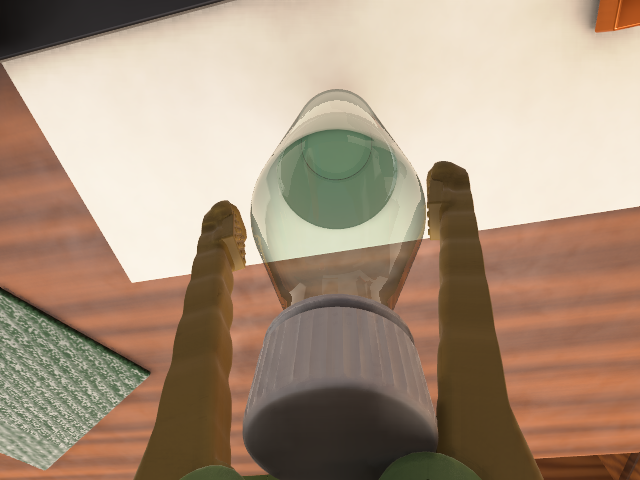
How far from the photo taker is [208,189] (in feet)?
1.016

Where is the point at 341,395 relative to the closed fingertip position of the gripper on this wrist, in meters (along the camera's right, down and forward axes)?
(-0.003, 0.042, -0.127)

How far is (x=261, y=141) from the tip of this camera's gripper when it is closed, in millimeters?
144

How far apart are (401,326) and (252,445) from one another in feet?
0.109

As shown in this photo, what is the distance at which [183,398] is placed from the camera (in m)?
0.071

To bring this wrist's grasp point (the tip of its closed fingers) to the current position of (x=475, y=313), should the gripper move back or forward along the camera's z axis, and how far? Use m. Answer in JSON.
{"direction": "back", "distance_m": 0.096}

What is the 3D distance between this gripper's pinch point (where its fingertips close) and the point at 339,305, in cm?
11.6

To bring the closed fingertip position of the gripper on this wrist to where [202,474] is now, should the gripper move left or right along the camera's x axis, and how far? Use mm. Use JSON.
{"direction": "left", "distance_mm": 26}

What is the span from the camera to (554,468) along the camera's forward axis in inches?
57.79

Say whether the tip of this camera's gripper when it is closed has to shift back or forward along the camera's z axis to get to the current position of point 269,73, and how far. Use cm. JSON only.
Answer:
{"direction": "forward", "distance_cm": 8.7}

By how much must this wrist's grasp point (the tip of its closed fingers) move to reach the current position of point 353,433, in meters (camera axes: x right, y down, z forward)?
(-0.001, 0.050, -0.122)

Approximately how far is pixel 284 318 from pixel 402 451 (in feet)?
0.097

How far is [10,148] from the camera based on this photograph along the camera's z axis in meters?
0.302

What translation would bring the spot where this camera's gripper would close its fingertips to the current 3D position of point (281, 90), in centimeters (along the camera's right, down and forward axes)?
(-3.8, -10.3, 9.2)

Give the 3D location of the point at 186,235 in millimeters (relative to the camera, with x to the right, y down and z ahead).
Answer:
(-138, -5, 335)

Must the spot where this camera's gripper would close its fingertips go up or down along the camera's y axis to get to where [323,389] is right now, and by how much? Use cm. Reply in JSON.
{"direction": "down", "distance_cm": 4.1}

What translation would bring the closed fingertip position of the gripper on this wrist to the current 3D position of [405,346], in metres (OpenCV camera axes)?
(0.009, 0.038, -0.116)

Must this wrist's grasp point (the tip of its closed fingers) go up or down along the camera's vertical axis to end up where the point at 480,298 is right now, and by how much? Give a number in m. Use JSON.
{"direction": "down", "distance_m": 0.034}

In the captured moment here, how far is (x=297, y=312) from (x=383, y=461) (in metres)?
0.028

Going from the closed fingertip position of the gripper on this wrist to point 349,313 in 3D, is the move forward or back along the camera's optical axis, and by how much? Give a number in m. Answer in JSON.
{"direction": "back", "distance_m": 0.115}
